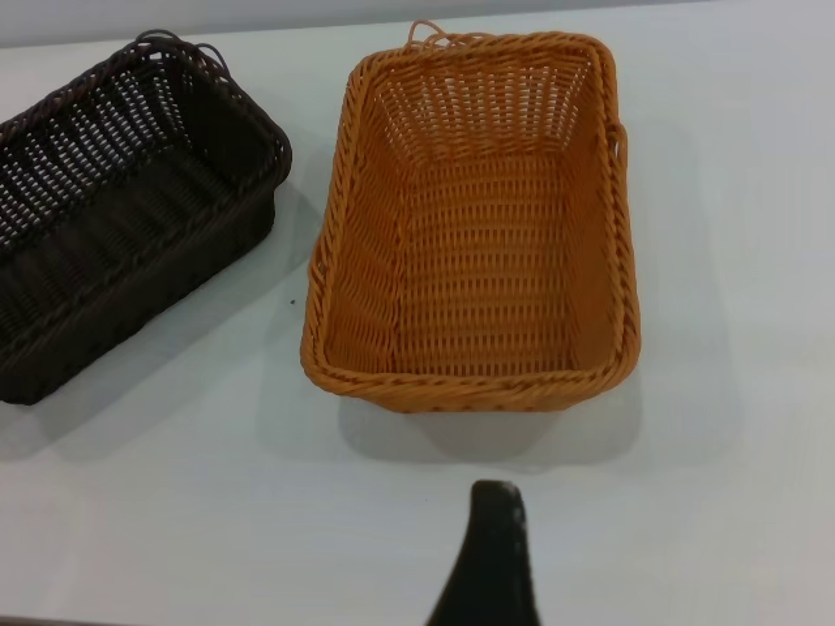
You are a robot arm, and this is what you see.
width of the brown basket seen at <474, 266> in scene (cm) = 18.9
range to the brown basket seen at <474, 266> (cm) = 57.4
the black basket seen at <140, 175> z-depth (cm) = 67.3
